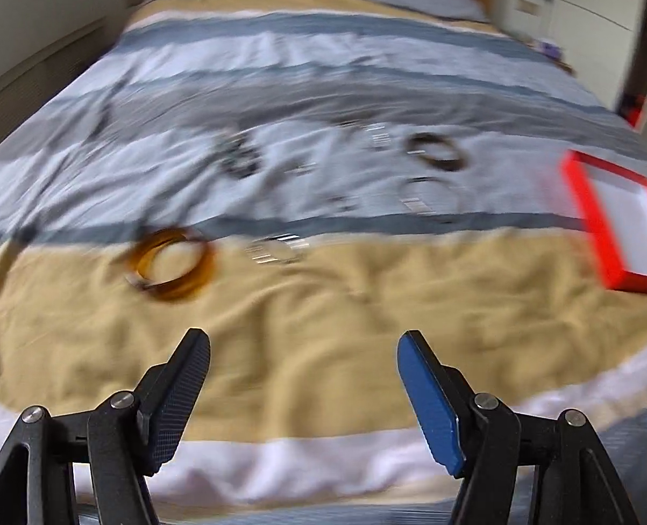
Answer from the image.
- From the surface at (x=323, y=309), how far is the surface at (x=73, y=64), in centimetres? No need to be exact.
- 192 cm.
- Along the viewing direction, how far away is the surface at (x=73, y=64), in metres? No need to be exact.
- 1.14 m.
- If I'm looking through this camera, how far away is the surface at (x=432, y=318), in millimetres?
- 227 mm.
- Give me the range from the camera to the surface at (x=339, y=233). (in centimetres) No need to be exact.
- 29 cm.
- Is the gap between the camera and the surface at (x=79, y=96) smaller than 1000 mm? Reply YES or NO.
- YES.
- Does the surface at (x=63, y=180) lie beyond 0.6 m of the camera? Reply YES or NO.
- NO.
